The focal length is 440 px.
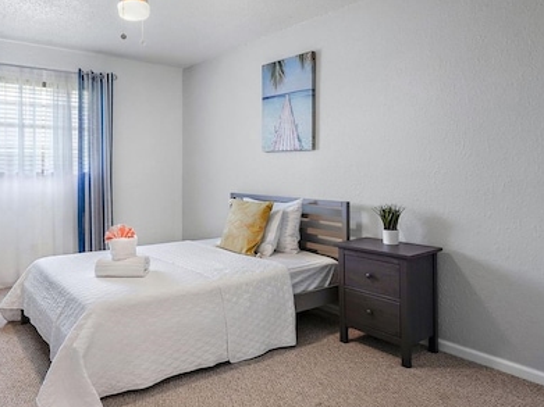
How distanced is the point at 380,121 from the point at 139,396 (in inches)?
99.8

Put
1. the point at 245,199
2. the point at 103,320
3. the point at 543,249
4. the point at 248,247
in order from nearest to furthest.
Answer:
the point at 103,320 → the point at 543,249 → the point at 248,247 → the point at 245,199

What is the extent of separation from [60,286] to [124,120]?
115 inches

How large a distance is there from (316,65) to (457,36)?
3.93ft

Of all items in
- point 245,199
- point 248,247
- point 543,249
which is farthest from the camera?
point 245,199

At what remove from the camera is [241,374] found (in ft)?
9.09

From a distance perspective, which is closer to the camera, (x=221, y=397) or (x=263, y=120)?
(x=221, y=397)

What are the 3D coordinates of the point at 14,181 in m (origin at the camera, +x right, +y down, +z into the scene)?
(-2.71, -0.23, 4.31)

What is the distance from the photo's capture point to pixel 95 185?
480 cm

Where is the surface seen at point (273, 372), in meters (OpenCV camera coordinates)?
(-0.01, 1.03, 2.81)

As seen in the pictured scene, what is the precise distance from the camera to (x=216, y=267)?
320 centimetres

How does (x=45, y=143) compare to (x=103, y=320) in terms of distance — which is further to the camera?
(x=45, y=143)

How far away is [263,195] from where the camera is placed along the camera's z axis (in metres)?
4.46

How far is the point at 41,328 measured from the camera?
2.84 m

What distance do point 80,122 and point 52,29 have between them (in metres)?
1.10

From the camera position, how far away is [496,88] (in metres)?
2.87

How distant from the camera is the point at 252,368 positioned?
2.85 metres

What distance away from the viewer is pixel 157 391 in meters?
2.52

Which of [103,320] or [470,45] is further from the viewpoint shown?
[470,45]

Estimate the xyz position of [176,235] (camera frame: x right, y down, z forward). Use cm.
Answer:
(-128, 42, 572)

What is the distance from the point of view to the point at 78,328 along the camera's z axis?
2281 mm

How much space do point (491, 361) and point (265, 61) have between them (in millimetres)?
3097

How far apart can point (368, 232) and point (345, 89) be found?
3.89 feet
